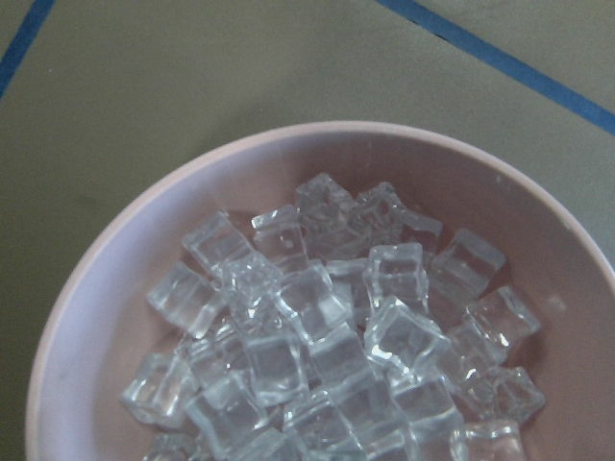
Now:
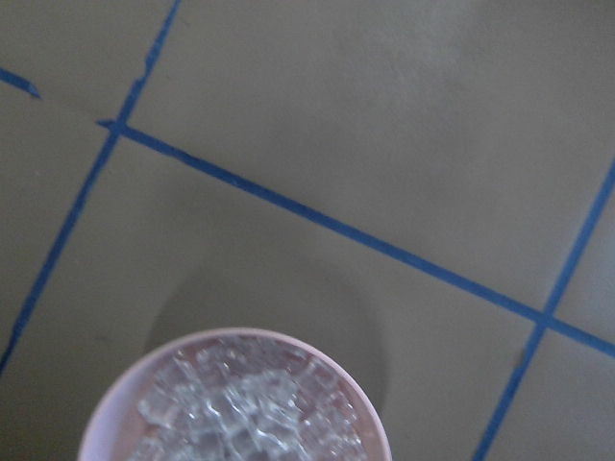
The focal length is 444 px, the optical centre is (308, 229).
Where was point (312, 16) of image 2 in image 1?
out of view
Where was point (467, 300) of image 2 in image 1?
out of view
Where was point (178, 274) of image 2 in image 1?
[218, 106]
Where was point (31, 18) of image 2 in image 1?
out of view
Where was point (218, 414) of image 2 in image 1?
[295, 314]
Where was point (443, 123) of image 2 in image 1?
out of view
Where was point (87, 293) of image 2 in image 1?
[69, 127]
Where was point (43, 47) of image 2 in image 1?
out of view
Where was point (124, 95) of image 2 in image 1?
out of view
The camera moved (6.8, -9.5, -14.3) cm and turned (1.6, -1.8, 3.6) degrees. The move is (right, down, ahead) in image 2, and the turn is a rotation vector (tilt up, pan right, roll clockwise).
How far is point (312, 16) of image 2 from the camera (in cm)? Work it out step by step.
Match in image 1: out of view, so can't triangulate
Depth by eye ~ 38.6 cm
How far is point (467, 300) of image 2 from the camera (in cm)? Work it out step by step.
Match in image 1: out of view, so can't triangulate
Depth by eye ~ 38.1 cm
